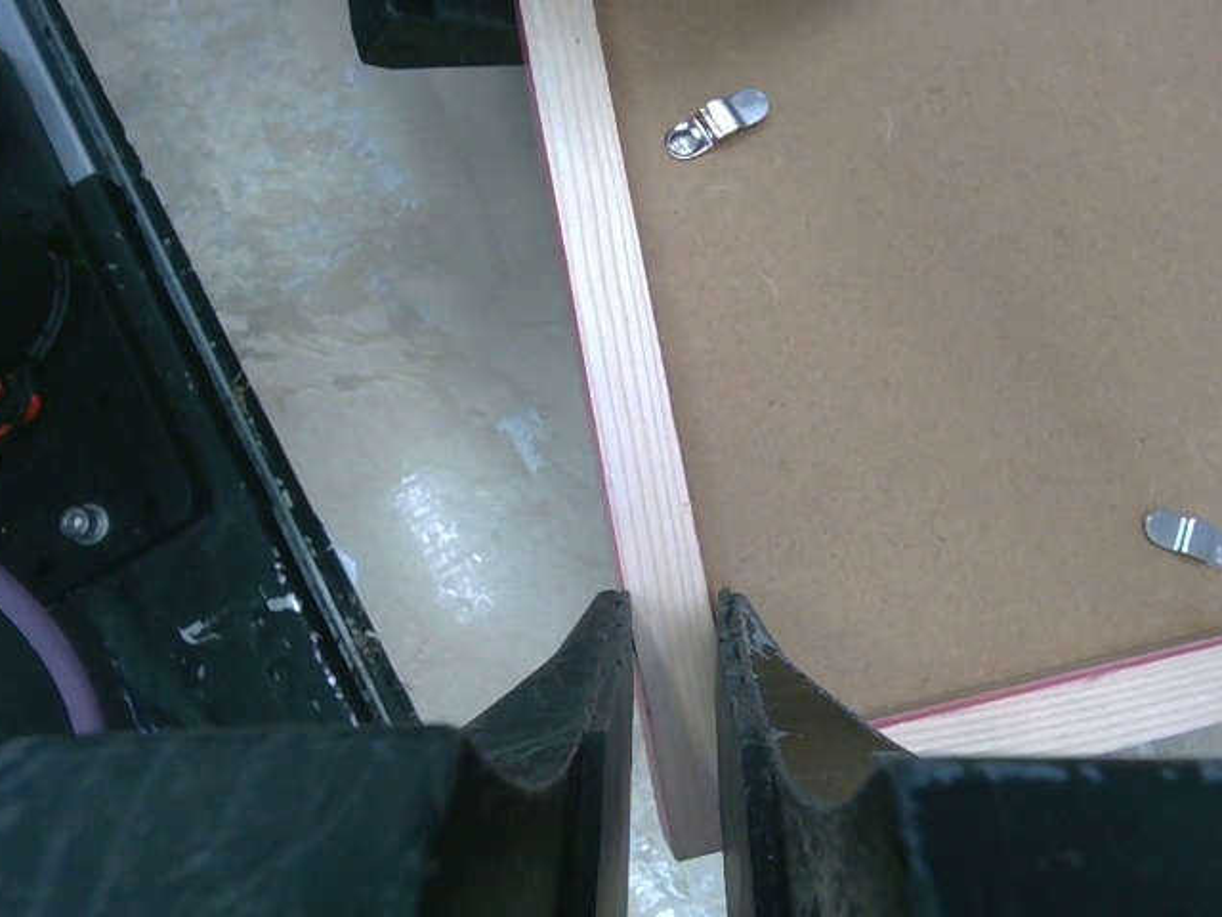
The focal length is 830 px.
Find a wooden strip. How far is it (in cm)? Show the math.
Location: (1131, 702)
Endpoints: (1179, 649), (1198, 726)
Size in the image = sqrt((1198 - 1179)^2 + (726 - 649)^2) = 79 px
Physical size: about 1.6 cm
Depth = focal length * physical size / size in the image = 830 * 1.6 / 79 = 16.8 cm
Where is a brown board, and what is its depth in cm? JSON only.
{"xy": [1064, 277], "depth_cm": 19.3}
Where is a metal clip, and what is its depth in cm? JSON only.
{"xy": [726, 115], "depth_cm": 18.8}
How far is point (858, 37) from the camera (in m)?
0.20
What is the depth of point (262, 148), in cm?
27.8
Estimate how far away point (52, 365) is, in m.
0.27
